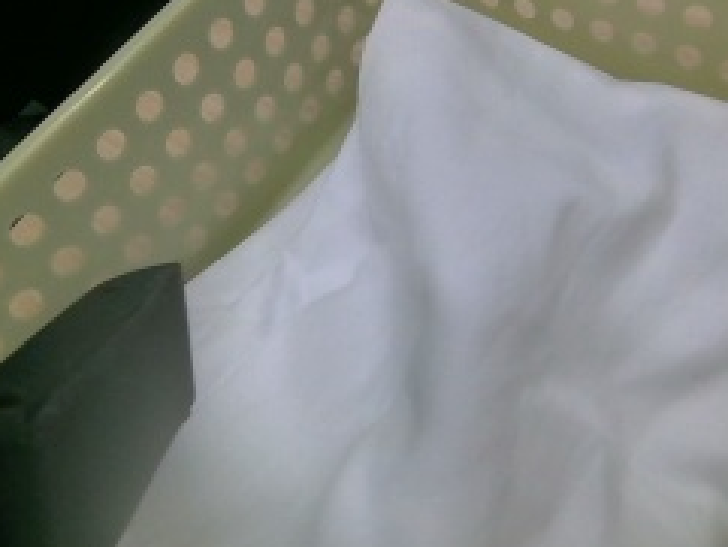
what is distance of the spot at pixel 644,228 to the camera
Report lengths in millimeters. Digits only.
168
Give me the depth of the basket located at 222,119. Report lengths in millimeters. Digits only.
204
